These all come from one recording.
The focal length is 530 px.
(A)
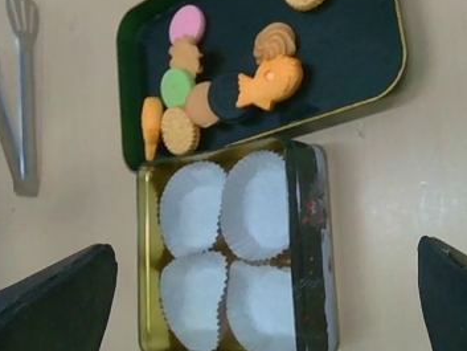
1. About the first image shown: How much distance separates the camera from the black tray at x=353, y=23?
~0.409 m
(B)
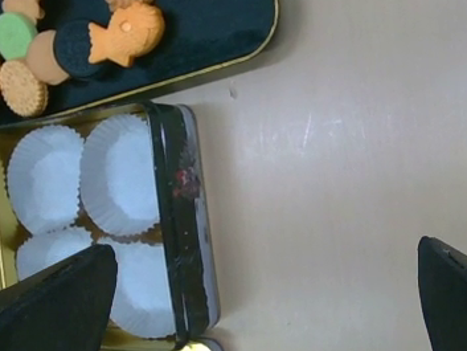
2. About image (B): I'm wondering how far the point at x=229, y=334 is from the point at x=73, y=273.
~0.285 m
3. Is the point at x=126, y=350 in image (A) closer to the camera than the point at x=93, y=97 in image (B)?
No
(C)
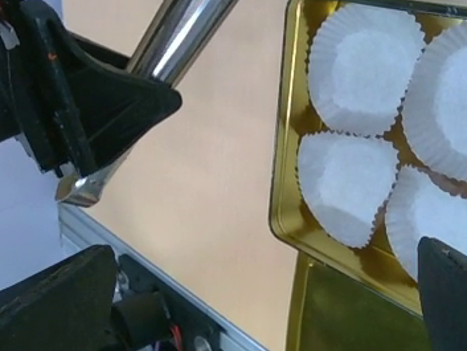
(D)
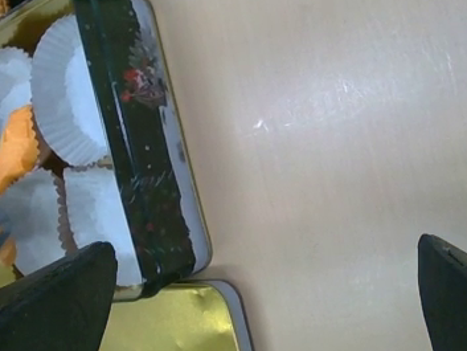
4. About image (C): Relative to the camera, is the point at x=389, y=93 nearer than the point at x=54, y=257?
Yes
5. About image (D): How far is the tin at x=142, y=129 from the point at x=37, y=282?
~0.180 m
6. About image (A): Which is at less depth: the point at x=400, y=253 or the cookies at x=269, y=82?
The point at x=400, y=253
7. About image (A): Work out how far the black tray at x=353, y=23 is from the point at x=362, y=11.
~0.011 m
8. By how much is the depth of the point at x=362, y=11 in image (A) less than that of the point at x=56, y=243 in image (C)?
0.447 m
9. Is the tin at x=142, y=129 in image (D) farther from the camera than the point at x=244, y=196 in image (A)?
No
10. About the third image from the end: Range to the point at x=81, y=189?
~0.405 m
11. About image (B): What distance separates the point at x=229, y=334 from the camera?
~0.390 m
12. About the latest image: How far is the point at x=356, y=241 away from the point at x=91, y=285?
~0.158 m
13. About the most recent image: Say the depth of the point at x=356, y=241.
~0.259 m
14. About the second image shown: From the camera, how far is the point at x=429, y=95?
~0.315 m
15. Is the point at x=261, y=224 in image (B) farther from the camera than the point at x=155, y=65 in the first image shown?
No
